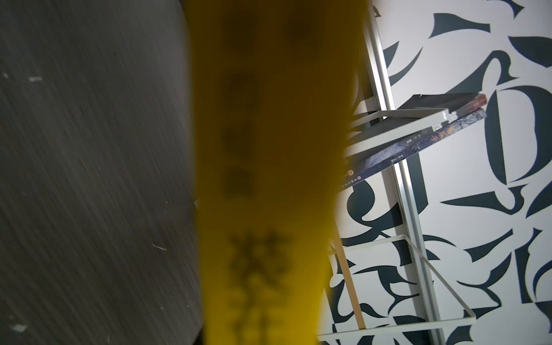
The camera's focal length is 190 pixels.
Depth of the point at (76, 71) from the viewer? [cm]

The point at (76, 71) is at a depth of 19.9 centimetres.

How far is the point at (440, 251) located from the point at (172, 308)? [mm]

Straight-line distance, the point at (440, 251) to the point at (172, 308): 729 millimetres.

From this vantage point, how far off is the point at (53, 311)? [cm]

The point at (53, 311) lies at roughly 13.8 centimetres from the camera.

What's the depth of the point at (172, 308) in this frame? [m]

The distance between the lens and the point at (172, 308) is 0.072 metres.

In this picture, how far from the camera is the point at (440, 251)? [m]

Measured from the camera, the point at (440, 251) is 0.546 metres away.

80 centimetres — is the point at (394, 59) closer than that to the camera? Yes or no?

yes

